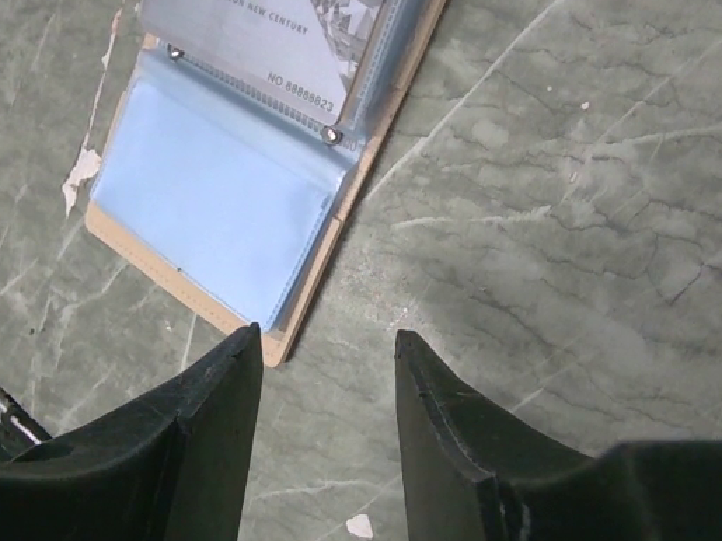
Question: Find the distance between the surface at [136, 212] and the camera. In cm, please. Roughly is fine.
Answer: ~22 cm.

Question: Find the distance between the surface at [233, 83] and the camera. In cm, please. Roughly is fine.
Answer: ~20 cm.

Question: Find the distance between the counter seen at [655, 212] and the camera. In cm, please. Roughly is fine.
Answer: ~15 cm.

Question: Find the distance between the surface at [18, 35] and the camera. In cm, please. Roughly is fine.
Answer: ~26 cm.

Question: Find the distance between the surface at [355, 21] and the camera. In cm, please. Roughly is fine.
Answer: ~17 cm.

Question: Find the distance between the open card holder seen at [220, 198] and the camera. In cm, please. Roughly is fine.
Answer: ~20 cm.

